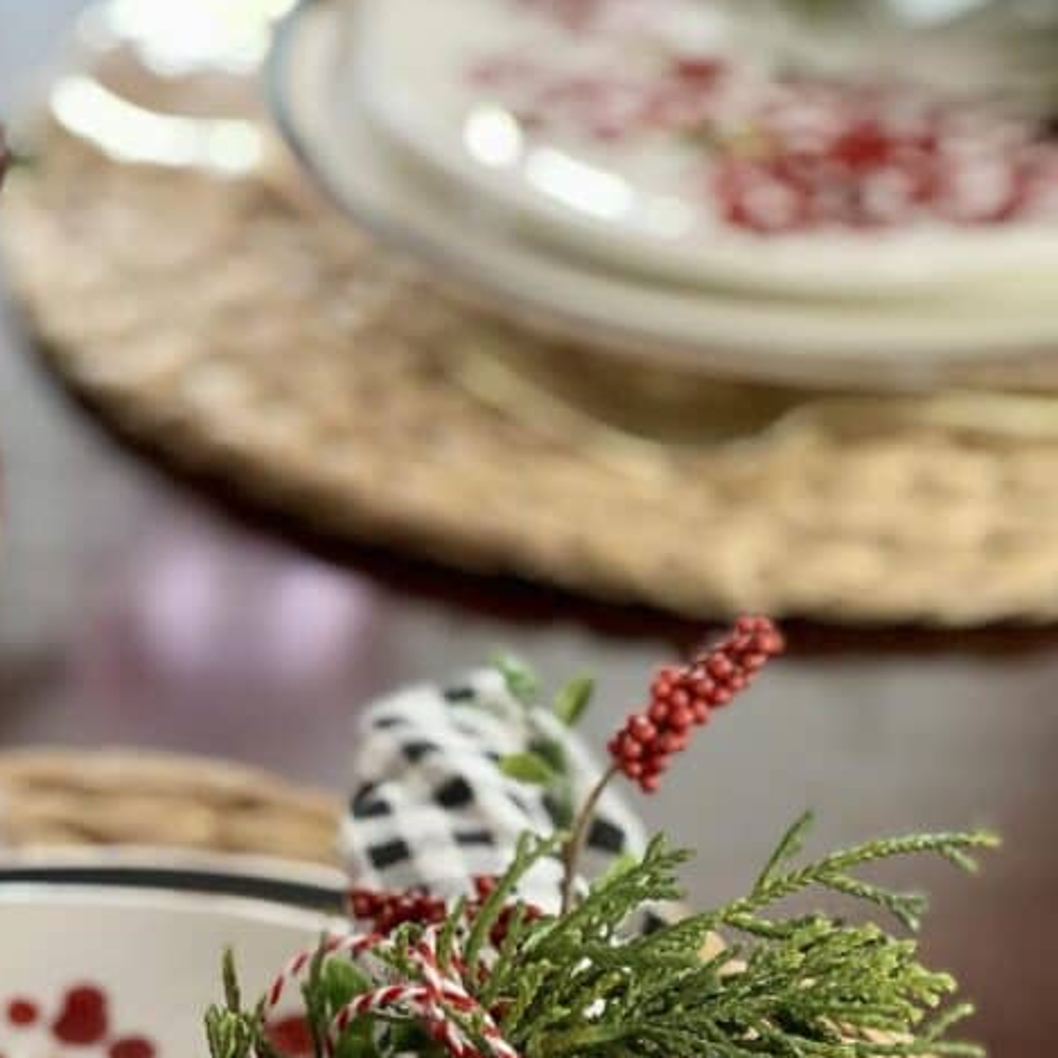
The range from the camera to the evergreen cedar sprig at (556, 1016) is 68 cm.
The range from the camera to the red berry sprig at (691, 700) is 69 cm.
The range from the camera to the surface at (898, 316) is 97 cm.
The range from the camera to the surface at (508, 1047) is 67 cm.
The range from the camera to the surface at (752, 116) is 105 cm.
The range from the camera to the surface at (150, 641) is 100 cm.
